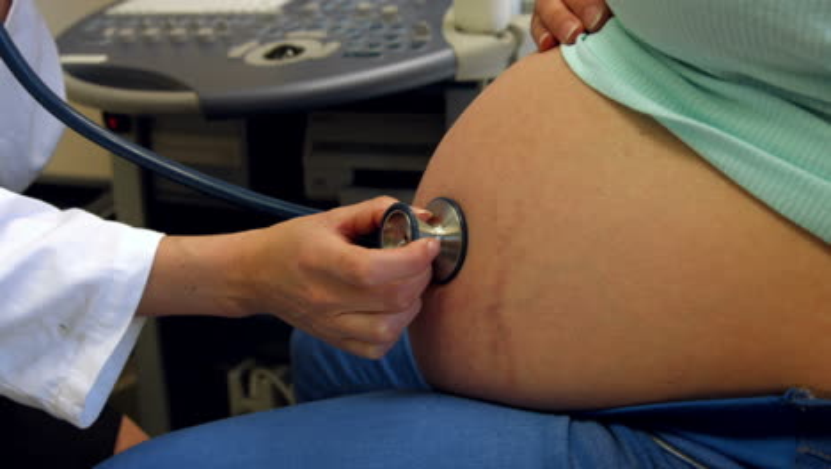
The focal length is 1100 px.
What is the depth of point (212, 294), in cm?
54.7
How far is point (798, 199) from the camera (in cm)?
45.3
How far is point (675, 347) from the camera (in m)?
0.472
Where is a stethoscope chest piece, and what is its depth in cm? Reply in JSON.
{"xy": [432, 228], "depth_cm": 52.3}
